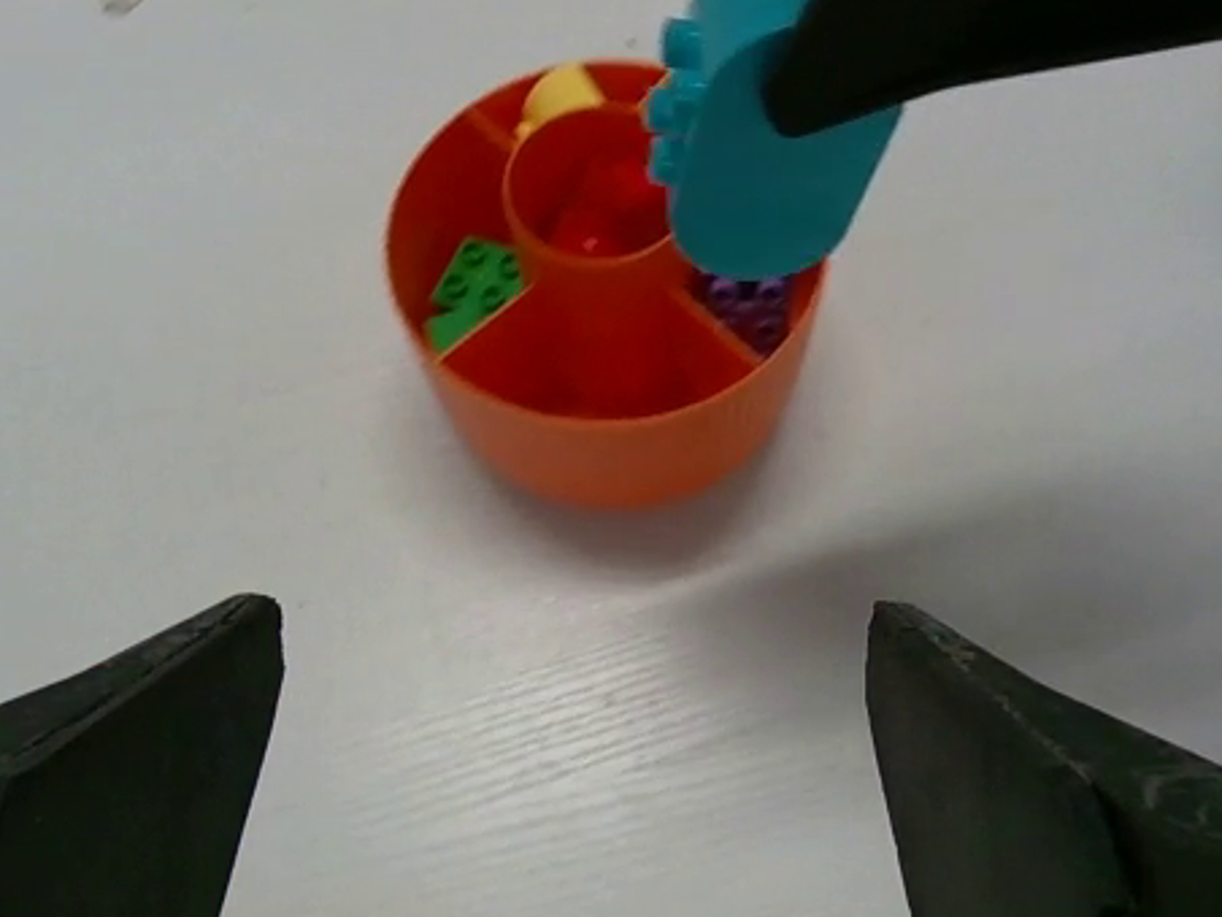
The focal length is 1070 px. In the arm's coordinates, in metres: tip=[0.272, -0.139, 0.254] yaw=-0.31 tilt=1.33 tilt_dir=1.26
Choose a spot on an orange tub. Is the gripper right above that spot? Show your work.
Orange tub: pixel (601, 393)
Where the gripper would land: (610, 848)
Offset right in the picture ≈ -0.002 m
Offset up in the picture ≈ 0.158 m
Picture right, in the arm's axes = (cos(yaw), sin(yaw)) = (cos(-0.31), sin(-0.31)) = (0.952, -0.305)
Picture up, in the arm's axes = (-sin(yaw), cos(yaw)) = (0.305, 0.952)
Move = offset right · picture right + offset up · picture up = -0.002 · (0.952, -0.305) + 0.158 · (0.305, 0.952) = (0.046, 0.151) m
Goal = tip + move = (0.272, -0.139) + (0.046, 0.151) = (0.318, 0.012) m
Length of the move = √(0.046² + 0.151²) = 0.158 m
Lined up (within 0.02 m)? 0.158 ≥ 0.02, so no
